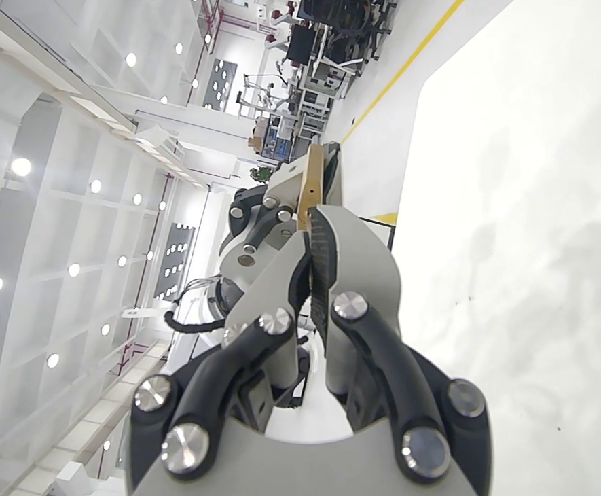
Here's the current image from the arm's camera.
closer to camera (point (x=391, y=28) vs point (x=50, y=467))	point (x=391, y=28)
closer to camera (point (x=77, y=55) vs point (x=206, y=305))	point (x=206, y=305)
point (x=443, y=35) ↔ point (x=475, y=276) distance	8 feet
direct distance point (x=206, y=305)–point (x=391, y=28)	14 feet
